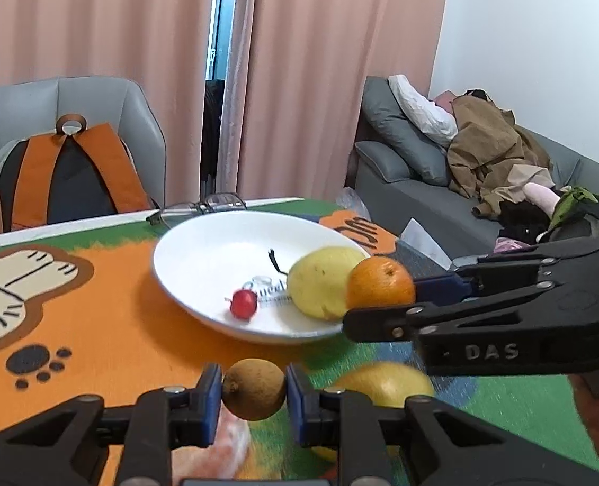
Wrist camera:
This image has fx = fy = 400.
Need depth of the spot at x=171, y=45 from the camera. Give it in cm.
The camera is 132 cm from the spot at x=171, y=45.
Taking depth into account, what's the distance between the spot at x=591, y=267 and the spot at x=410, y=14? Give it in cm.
Around 237 cm.
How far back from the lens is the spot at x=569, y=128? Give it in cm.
I'd say 182 cm.
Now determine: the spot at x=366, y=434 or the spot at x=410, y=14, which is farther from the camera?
That would be the spot at x=410, y=14.
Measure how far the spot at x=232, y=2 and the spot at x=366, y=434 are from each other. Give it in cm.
Roughly 171 cm in a straight line.
